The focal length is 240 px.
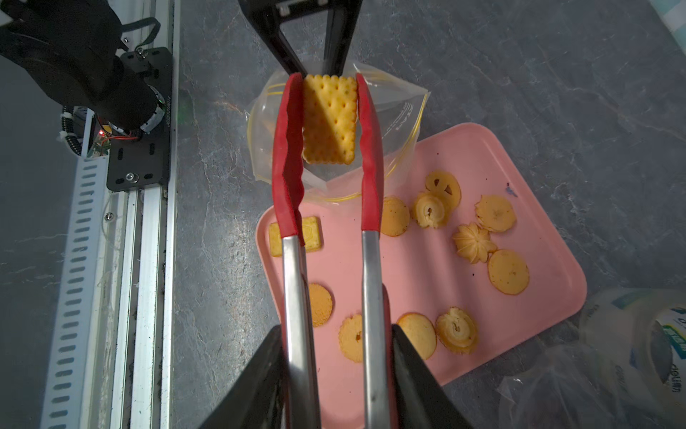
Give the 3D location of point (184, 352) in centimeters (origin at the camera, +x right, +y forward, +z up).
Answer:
(-15.9, 24.9, -14.0)

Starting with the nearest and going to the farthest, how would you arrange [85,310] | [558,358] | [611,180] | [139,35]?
[558,358], [85,310], [611,180], [139,35]

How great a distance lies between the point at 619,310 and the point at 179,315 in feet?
1.429

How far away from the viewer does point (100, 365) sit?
248mm

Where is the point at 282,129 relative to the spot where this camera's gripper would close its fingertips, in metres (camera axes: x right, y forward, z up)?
(-0.024, 0.006, 0.081)

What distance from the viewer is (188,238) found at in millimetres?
281

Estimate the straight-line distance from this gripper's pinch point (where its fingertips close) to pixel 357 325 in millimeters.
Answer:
161

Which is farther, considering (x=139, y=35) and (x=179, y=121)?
(x=139, y=35)

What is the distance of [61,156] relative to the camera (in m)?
0.310

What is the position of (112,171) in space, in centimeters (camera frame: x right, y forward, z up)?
(-27.7, 29.6, 4.2)

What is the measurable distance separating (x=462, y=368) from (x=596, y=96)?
36.6cm

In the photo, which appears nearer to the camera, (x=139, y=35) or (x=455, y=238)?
(x=455, y=238)

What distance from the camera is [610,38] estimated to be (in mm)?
339

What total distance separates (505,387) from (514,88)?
1.080 feet

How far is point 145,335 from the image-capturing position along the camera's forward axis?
25.6 cm

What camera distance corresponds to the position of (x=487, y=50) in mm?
339

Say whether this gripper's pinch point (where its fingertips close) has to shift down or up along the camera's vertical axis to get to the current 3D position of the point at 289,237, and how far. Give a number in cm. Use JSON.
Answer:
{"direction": "up", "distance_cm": 4.1}

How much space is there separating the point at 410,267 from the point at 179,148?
31.8 centimetres

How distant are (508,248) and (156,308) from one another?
39.4cm

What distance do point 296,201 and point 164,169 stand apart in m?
0.290

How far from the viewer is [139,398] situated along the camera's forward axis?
241 mm

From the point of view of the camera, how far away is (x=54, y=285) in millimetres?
269

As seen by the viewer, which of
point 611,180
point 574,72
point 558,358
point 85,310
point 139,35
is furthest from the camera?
point 139,35

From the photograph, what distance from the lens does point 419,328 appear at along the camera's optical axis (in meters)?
0.244

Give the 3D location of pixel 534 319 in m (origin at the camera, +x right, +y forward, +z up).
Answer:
(0.203, 0.247, -0.107)

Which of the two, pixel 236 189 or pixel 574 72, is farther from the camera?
pixel 574 72

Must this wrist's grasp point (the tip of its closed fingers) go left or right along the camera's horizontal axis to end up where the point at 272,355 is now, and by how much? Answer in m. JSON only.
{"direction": "left", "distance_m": 0.021}
